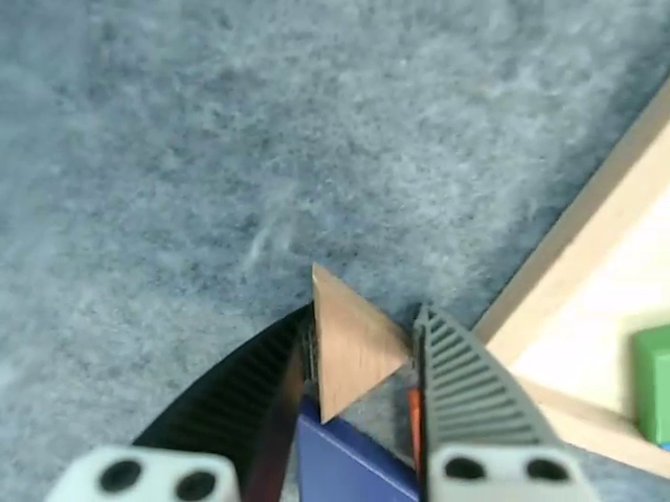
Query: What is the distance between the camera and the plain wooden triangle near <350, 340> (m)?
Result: 0.12 m.
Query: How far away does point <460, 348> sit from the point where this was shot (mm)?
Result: 106 mm.
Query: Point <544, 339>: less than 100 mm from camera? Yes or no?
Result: No.
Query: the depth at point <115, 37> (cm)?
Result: 10 cm.
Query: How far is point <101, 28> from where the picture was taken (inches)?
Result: 4 in.
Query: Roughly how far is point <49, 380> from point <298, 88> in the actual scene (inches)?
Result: 5 in.
